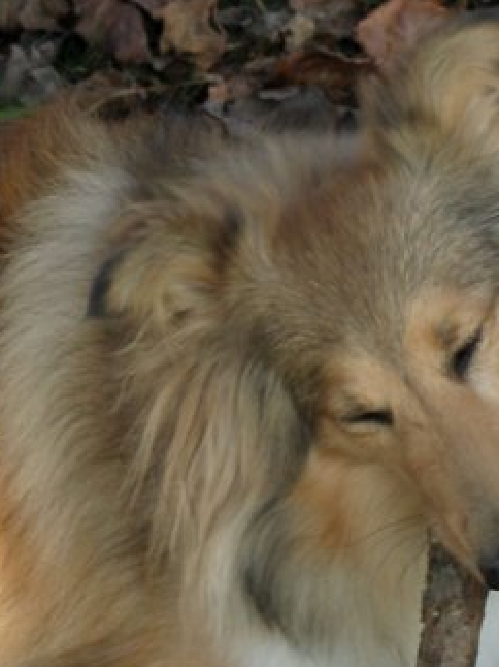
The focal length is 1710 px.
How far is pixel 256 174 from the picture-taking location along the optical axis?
10.6ft

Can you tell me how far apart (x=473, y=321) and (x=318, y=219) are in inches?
13.0

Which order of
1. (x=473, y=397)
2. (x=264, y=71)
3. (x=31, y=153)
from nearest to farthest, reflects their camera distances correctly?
1. (x=473, y=397)
2. (x=31, y=153)
3. (x=264, y=71)

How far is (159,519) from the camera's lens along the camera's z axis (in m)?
3.34

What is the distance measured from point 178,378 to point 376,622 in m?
0.64

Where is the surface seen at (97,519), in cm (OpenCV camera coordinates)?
(-31, 38, 355)

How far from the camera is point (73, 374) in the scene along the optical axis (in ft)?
11.5

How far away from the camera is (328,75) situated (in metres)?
4.86

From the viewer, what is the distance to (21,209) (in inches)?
145

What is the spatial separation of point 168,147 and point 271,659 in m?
1.11

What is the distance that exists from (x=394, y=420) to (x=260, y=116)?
6.43ft

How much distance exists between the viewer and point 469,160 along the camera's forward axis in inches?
124

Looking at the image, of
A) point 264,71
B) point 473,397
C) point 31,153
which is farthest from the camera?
point 264,71

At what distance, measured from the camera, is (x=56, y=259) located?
140 inches

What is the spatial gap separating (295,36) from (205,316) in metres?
1.92

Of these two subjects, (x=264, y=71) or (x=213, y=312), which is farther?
(x=264, y=71)

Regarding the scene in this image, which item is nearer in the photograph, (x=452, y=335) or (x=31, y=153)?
(x=452, y=335)

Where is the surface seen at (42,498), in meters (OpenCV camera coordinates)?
(-0.43, 0.35, 3.60)

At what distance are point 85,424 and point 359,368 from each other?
30.7 inches

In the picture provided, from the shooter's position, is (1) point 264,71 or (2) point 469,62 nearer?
(2) point 469,62

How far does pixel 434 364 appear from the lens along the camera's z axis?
2922 millimetres

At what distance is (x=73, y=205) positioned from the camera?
11.8ft

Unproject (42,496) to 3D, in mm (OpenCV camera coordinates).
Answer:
(-434, 342, 3601)
